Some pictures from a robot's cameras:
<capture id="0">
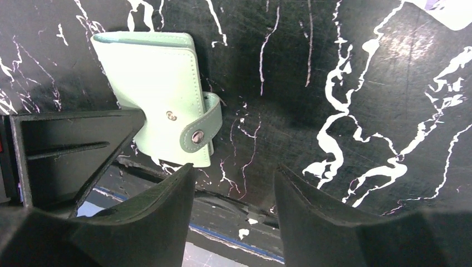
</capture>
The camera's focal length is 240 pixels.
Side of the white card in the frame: right.
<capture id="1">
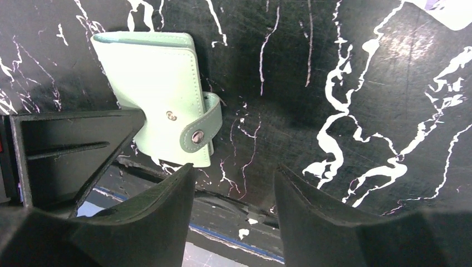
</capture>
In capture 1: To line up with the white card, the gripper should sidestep right.
